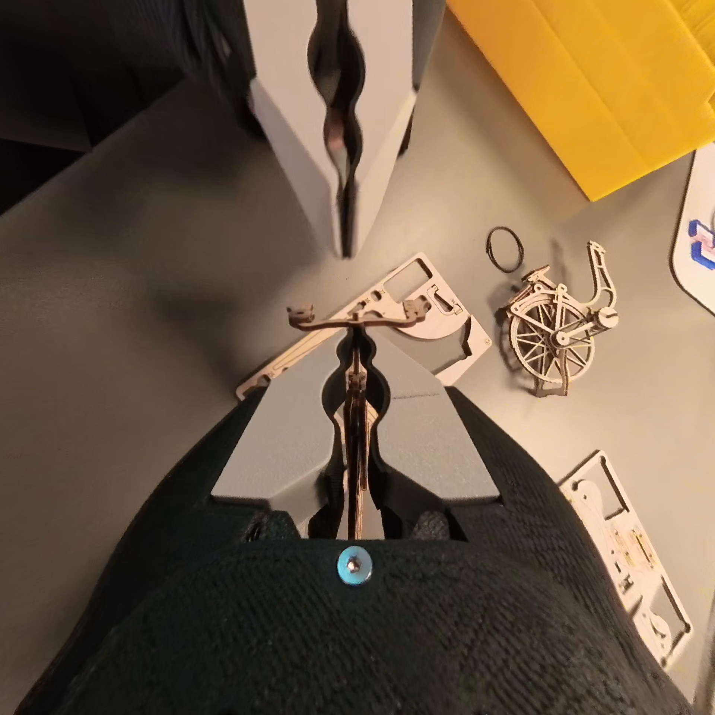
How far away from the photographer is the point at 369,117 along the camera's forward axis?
0.108 metres

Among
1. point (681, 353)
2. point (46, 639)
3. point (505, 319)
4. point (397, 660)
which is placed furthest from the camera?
point (681, 353)

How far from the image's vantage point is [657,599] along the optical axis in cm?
24.3

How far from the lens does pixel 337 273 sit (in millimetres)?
208

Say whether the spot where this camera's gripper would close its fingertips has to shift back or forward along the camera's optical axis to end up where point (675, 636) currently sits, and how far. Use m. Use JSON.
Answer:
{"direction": "forward", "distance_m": 0.090}

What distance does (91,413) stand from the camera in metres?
0.157

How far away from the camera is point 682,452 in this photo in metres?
0.279

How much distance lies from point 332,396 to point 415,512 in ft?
0.146

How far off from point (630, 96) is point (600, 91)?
0.022m

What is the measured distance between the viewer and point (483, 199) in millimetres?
256

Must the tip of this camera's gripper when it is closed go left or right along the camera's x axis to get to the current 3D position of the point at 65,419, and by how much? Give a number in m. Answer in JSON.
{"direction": "left", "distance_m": 0.149}

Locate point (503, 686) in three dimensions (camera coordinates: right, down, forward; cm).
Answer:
(1.9, 4.2, 3.8)

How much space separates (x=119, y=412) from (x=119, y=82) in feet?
0.671

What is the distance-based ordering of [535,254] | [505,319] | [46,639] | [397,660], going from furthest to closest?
[535,254], [505,319], [46,639], [397,660]

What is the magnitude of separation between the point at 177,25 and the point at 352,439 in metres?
0.223

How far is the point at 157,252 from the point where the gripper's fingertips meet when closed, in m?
0.130

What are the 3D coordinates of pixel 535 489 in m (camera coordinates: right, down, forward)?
(0.039, 0.029, 0.066)

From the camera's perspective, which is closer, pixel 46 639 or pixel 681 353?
pixel 46 639

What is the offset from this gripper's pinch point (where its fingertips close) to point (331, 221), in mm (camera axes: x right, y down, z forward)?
(-9, -36, -43)

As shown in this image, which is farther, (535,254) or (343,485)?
(535,254)

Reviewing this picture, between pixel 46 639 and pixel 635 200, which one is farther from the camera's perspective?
pixel 635 200

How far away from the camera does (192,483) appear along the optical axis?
6.8cm

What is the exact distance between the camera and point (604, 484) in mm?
247

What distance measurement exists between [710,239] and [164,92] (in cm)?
53.1

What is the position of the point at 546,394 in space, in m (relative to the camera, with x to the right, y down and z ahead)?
(0.146, 0.029, 0.231)

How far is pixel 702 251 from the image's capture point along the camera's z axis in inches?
12.71

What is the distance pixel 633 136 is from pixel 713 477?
1.041 feet
